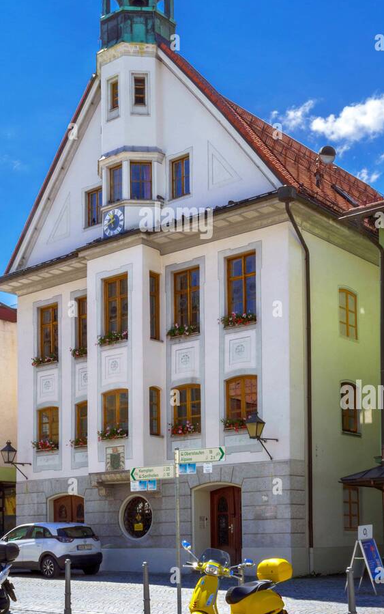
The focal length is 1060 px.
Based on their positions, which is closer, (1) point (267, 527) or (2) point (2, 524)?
(1) point (267, 527)

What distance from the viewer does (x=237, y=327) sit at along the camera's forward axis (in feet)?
99.4

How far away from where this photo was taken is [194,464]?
16.3m

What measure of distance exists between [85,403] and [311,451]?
842cm

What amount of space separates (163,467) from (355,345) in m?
16.6

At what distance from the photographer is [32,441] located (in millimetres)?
36046

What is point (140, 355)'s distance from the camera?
31517mm

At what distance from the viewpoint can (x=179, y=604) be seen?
1546 centimetres

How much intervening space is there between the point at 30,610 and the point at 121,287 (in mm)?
14710

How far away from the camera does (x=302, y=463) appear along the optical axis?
2902 cm

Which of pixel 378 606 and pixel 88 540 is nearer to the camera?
pixel 378 606

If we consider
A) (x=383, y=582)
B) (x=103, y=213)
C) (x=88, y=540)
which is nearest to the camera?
(x=383, y=582)

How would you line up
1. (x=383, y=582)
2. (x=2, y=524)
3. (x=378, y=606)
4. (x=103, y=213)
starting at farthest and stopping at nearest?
1. (x=2, y=524)
2. (x=103, y=213)
3. (x=383, y=582)
4. (x=378, y=606)

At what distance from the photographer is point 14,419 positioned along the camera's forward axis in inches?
1615

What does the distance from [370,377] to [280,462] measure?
5.65m

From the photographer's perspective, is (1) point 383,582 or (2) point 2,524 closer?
(1) point 383,582

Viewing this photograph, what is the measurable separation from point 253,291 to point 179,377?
360cm

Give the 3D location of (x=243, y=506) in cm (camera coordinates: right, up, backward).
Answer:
(139, -541, -2914)

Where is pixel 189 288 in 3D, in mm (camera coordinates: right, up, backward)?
(-62, 560, -32110)

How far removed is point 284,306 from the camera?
96.2 ft

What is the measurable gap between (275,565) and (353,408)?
1843 centimetres

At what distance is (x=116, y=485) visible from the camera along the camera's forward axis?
32.2m

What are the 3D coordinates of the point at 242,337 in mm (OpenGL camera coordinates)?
(1431, -847, -30139)
